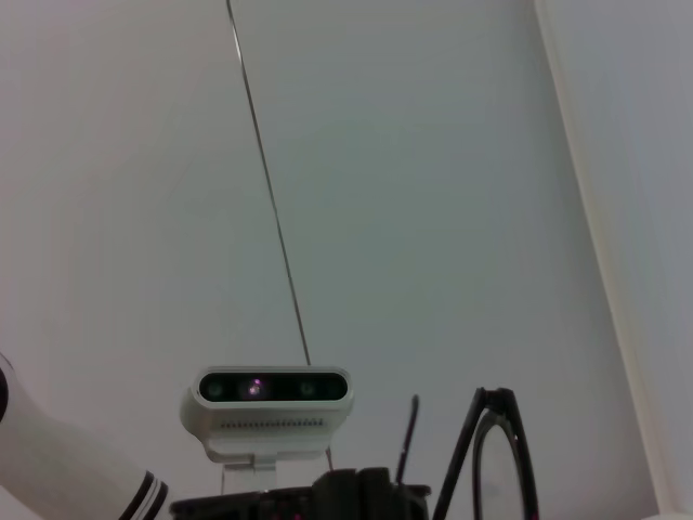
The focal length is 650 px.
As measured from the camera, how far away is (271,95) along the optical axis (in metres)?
0.731

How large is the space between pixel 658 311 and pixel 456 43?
1.252 ft

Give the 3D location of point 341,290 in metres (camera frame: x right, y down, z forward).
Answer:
(-0.014, 0.033, 0.741)

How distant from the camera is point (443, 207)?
30.21 inches

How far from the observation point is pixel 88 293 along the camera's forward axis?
0.687 m

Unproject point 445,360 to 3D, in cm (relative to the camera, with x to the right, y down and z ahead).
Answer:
(10.7, 11.5, 76.4)

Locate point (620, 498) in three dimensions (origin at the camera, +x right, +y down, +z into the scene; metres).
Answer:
(0.323, 0.287, 0.801)

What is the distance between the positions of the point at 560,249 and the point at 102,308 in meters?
0.525

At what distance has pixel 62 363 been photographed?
26.76 inches

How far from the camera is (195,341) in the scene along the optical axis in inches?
27.83

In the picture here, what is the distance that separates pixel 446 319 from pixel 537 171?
210mm

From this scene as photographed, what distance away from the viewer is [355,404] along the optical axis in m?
0.741

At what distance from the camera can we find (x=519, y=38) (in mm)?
790

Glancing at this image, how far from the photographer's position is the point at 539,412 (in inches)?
30.90

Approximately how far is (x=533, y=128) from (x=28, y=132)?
0.561 meters

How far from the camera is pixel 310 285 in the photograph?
0.734 m

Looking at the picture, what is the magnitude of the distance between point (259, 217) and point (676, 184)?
1.414ft

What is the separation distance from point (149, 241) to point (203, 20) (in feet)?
0.811
